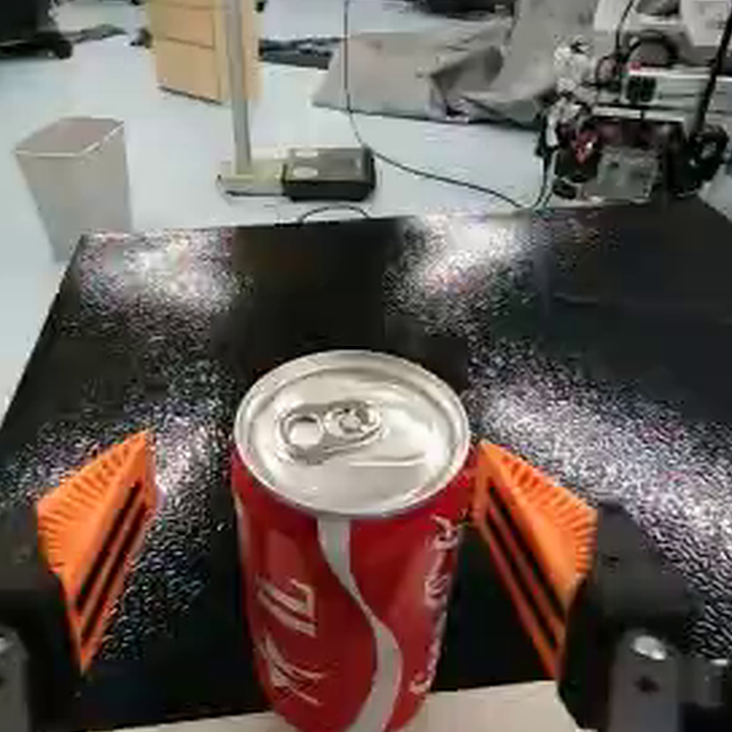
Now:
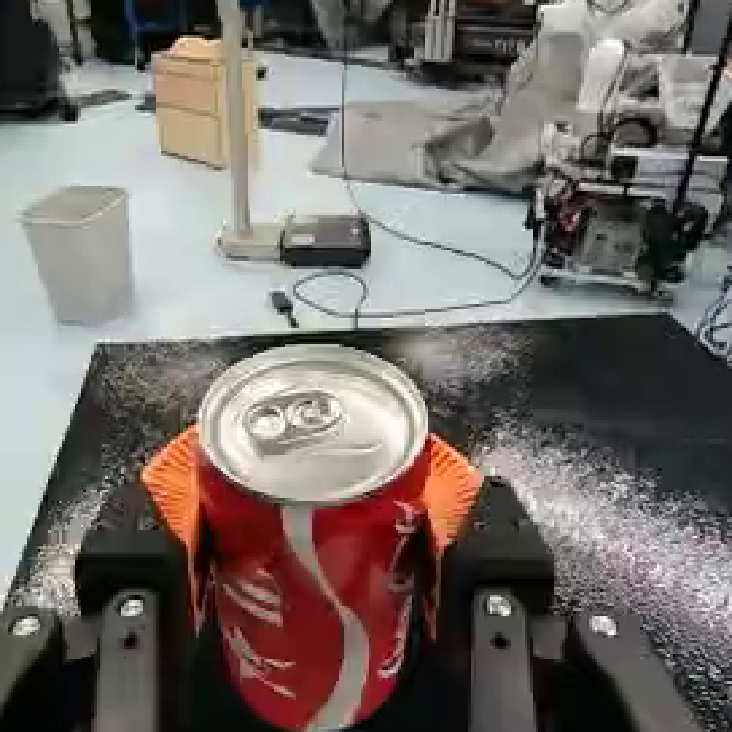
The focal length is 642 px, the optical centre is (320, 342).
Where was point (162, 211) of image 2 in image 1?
[161, 147]
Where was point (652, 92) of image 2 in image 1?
[672, 11]
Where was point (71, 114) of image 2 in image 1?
[64, 50]
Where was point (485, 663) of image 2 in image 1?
on the gripper
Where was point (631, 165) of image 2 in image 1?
[649, 87]
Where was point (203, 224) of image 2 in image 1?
[202, 160]
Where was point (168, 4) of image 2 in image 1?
out of view
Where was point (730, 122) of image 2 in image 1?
out of view
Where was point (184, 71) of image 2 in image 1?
out of view
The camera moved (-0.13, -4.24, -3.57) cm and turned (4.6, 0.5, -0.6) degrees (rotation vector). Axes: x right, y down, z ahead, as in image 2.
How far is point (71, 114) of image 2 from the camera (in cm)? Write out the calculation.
In image 1: (64, 50)
Lens distortion: small
With the camera's turn undone = (64, 50) rotated by (-4.6, -0.5, 0.6) degrees = (69, 107)
Disparity in y = 107 − 114 = -7 px, too small to triangulate
Depth by eye ≈ 456.3 cm
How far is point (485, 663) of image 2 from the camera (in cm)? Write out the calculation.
In image 1: it moves with the camera, so can't triangulate
Depth by eye ≈ 11.5 cm
